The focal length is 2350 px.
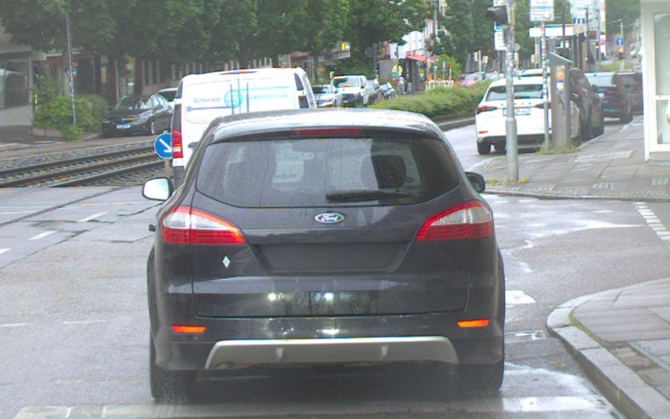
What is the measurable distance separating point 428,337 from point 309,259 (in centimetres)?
66

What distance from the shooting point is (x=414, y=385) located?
434 inches

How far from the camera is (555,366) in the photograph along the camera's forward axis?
13225 millimetres

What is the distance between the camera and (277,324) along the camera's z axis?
10810 millimetres

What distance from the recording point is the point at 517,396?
11.3 m

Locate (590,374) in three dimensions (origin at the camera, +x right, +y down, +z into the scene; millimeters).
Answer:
(1389, 887, 12780)

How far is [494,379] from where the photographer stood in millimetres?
10955

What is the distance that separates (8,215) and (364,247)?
2191 centimetres

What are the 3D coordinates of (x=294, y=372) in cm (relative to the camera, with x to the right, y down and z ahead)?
(-19, 75, 1095)

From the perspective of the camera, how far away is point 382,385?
36.1 feet

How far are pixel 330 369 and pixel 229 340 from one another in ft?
1.59

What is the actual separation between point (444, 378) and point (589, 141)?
102 feet

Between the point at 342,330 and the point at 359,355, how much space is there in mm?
137

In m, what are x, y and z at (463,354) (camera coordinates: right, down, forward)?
(0.60, 0.67, 10.95)

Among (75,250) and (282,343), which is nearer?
(282,343)

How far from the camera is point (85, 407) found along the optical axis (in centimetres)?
1201

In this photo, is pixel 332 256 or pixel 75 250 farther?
pixel 75 250

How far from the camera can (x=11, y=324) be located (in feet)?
56.6

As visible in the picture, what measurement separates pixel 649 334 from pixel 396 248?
340cm

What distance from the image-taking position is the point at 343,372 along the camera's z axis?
10911 mm
